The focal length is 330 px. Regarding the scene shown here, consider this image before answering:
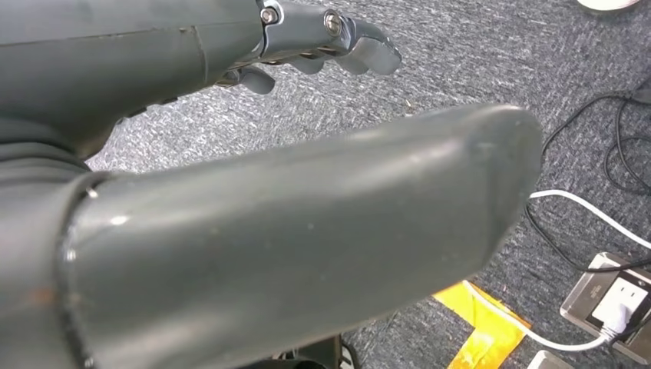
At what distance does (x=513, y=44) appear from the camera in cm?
39.2

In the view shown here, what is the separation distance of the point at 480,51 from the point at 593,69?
0.119 m

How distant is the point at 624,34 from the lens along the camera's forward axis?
1.146 feet

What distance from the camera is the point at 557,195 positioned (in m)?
0.374

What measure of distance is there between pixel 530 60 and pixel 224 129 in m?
0.456

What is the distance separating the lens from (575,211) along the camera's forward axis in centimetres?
36.7

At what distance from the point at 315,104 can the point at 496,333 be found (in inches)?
15.19

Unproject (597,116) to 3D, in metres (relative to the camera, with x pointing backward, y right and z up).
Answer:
(-0.357, 0.296, 0.077)

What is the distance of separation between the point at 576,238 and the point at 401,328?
234 millimetres

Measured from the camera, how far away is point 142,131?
2.162 feet

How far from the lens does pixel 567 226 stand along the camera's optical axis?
37.1 centimetres

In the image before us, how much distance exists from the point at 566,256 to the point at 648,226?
0.079 m

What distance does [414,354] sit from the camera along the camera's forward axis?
0.437 m

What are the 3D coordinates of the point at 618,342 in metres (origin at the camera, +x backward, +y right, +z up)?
(-0.347, 0.308, -0.163)

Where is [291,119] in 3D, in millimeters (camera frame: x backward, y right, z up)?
(-518, -53, 105)

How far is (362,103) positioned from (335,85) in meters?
0.052

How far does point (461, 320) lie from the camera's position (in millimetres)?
414

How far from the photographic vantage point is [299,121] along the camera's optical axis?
0.510m
